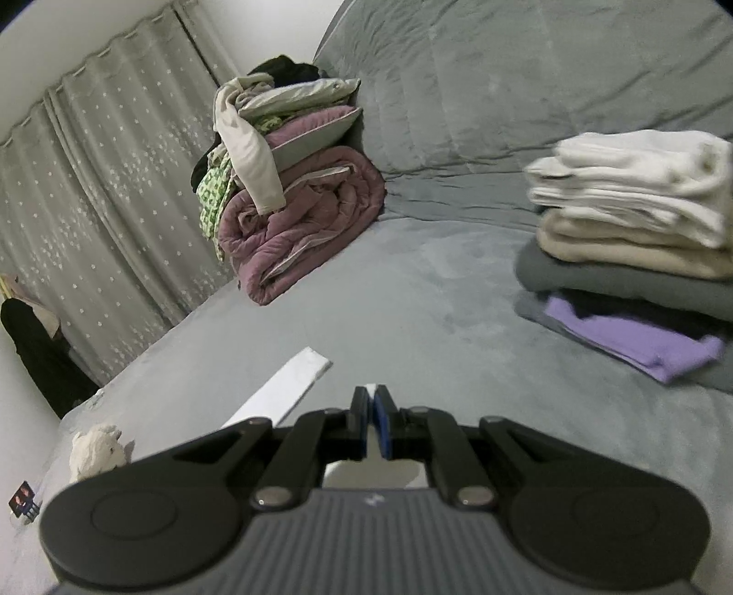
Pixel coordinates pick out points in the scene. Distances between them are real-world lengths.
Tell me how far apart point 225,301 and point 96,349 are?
188.2 cm

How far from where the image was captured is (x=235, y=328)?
91.0 cm

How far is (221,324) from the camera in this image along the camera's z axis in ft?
3.363

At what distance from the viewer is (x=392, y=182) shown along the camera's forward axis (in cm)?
97.3

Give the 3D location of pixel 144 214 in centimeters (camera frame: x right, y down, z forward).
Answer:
(-169.9, -74.1, 203.3)

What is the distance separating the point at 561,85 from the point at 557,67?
0.027 meters

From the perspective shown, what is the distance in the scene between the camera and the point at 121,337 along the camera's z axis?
2.156 meters

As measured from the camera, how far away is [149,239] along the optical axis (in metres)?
2.087

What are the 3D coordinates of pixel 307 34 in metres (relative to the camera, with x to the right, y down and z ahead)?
(-0.296, -1.255, 1.120)

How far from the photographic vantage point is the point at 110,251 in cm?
197.2

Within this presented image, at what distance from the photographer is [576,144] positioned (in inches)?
8.21

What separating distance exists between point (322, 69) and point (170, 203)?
1728 millimetres

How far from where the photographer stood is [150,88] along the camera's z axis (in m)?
1.759

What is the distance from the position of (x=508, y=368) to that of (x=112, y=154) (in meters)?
2.851

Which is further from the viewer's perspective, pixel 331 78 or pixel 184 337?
pixel 184 337

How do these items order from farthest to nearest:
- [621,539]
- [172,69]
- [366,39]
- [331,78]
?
[172,69], [331,78], [366,39], [621,539]

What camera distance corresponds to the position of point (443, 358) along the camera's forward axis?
0.403 meters

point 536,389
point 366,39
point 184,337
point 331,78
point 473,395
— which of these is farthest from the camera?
point 184,337

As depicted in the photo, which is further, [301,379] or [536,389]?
[301,379]

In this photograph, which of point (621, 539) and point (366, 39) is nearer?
point (621, 539)

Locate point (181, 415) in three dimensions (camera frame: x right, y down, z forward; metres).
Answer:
(-0.421, 0.223, 0.641)

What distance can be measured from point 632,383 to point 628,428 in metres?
0.048

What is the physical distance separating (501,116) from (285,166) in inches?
25.43
